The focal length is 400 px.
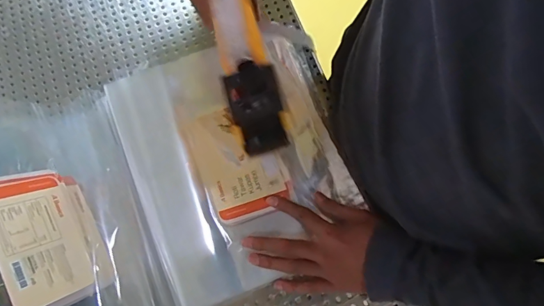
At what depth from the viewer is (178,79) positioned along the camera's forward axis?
0.525 m

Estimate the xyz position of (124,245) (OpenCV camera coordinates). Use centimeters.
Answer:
(-17.3, 10.9, 46.1)

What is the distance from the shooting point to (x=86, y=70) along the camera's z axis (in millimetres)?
543

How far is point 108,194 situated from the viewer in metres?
0.480

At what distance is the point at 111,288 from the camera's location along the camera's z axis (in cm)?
43.6

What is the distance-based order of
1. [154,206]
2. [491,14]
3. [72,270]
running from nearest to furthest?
[491,14] → [72,270] → [154,206]

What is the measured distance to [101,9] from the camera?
58.1cm

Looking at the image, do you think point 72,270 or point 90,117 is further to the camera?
point 90,117

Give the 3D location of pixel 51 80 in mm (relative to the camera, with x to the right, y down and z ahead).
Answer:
(-303, -100, 540)

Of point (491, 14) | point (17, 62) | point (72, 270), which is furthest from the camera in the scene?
point (17, 62)

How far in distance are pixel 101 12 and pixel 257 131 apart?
0.349 meters

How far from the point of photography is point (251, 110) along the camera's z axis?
39.4cm

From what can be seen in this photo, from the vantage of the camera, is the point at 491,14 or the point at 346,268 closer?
the point at 491,14

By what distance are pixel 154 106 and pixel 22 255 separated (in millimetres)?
229

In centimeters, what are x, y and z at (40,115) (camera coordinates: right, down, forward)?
(-30.5, -4.9, 51.6)

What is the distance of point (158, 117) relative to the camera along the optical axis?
1.690ft

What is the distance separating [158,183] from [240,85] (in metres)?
0.185

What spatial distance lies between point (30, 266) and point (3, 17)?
39.5 cm

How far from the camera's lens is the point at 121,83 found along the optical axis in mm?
515

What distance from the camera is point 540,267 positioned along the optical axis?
13.87 inches

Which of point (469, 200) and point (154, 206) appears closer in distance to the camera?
point (469, 200)

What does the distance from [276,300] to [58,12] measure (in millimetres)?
507

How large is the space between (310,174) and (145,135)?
216 mm
